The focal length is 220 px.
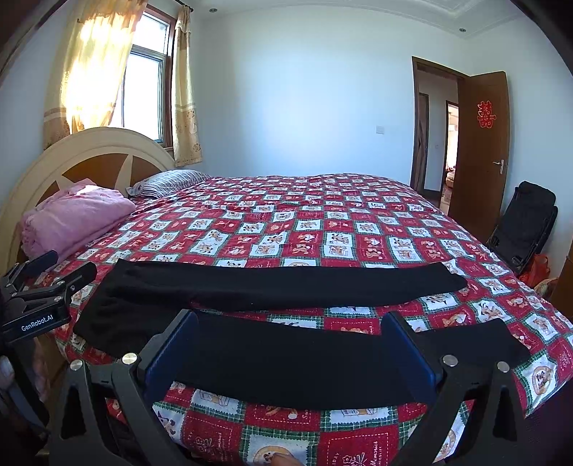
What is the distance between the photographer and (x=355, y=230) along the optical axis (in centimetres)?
67.7

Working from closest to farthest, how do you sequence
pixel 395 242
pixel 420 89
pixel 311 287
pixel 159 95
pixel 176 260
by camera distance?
pixel 311 287 < pixel 176 260 < pixel 395 242 < pixel 159 95 < pixel 420 89

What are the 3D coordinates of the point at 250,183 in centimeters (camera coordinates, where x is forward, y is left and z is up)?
(139.5, 23.2, 31.7)

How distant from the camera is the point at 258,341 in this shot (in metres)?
0.303

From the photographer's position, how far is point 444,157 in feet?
11.117

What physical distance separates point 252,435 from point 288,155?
248.3cm

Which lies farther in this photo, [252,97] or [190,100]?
[252,97]

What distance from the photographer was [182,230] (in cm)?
72.0

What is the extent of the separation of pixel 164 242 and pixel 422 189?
435.9 cm

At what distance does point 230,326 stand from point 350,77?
102.06 inches

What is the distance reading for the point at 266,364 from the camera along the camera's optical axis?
26.9 cm

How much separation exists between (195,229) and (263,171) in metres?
1.919

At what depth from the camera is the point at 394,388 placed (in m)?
0.211

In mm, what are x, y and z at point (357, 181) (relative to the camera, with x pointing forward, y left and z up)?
(1404, -468, 346)

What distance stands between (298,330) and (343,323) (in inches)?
3.00

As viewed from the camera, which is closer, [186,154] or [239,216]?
[239,216]

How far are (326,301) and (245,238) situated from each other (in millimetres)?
367

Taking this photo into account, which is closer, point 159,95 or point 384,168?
point 159,95

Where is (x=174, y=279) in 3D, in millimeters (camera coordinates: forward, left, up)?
(438, 246, -99)

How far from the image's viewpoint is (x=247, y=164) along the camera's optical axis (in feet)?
8.156

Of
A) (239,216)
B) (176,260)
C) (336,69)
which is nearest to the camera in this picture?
(176,260)

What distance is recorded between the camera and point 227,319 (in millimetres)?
341

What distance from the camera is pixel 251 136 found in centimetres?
235.0
